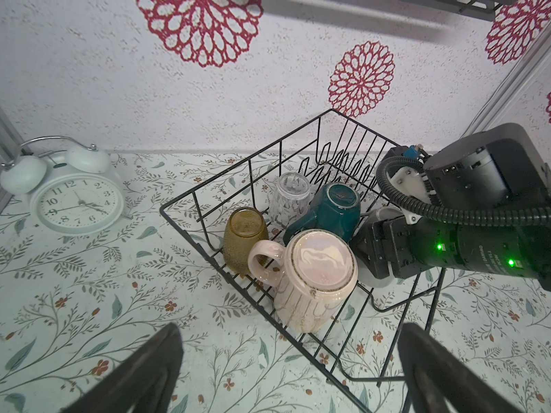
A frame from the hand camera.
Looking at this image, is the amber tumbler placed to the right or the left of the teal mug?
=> Left
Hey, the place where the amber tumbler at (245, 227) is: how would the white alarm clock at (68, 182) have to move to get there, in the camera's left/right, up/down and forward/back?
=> 23 cm right, then 5 cm down, then 1 cm forward
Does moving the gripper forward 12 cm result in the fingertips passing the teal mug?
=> No
